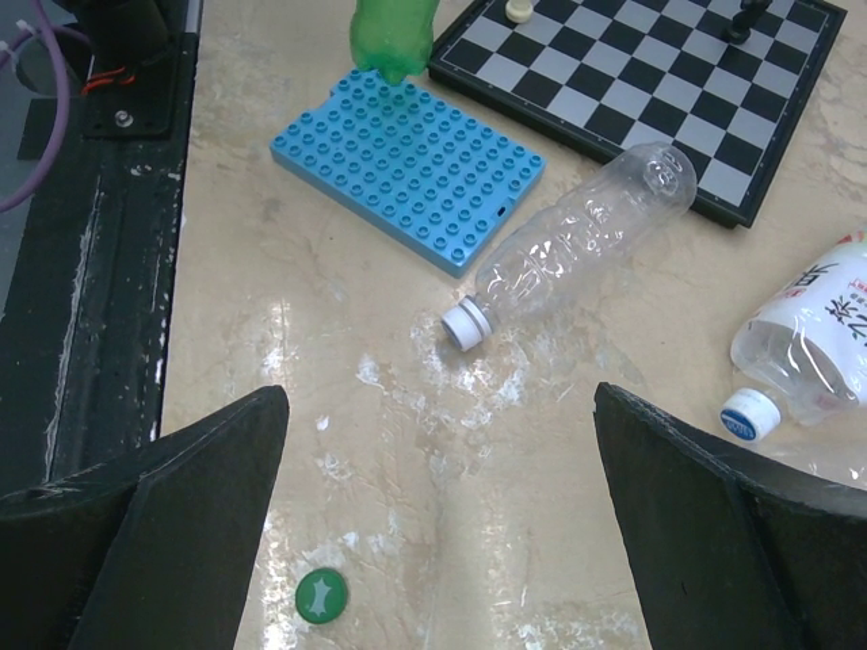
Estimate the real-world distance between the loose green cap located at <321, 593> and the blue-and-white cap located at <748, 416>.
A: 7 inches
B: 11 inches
B: 11 inches

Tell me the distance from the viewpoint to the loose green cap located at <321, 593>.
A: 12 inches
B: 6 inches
A: 12 inches

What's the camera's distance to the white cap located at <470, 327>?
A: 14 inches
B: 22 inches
A: 14 inches

